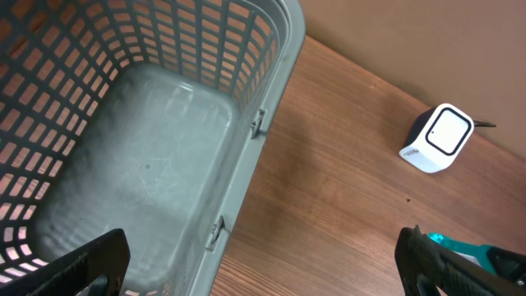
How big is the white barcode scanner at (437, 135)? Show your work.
Physical size ≈ 14.2 cm
Opposite edges: (416, 167), (456, 108)
Size in pixels = √((456 − 416)² + (167 − 108)²) = 71 px
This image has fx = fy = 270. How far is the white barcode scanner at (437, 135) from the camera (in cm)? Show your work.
Depth = focal length × physical size ÷ size in pixels = 270 × 14.2 ÷ 71 = 54.0 cm
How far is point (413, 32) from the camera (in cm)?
50.4
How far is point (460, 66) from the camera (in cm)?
52.0
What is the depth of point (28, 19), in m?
0.302
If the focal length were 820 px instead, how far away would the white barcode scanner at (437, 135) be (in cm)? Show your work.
Depth = focal length × physical size ÷ size in pixels = 820 × 14.2 ÷ 71 = 164.0 cm
